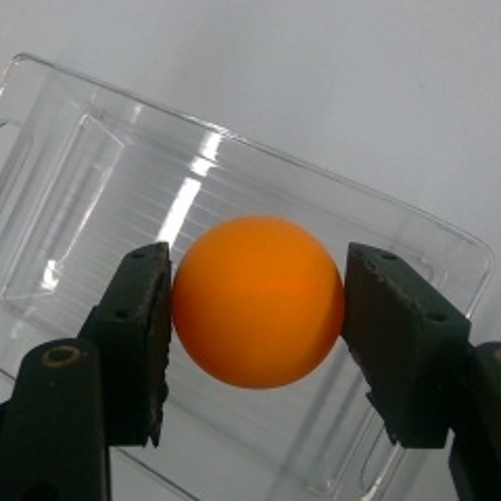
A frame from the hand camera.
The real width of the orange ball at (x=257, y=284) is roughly 3.3 centimetres.
